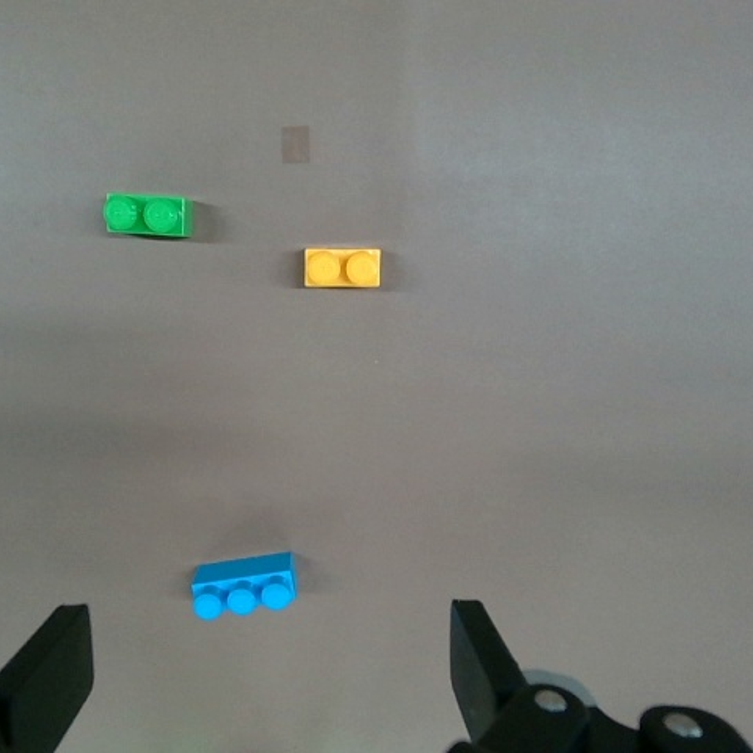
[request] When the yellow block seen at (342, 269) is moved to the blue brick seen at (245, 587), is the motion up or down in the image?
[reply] down
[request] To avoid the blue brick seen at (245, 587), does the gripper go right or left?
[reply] right
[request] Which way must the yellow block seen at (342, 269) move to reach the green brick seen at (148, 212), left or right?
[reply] left
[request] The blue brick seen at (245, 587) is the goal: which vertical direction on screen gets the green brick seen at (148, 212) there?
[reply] down
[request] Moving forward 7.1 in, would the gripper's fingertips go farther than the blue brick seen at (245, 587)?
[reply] no
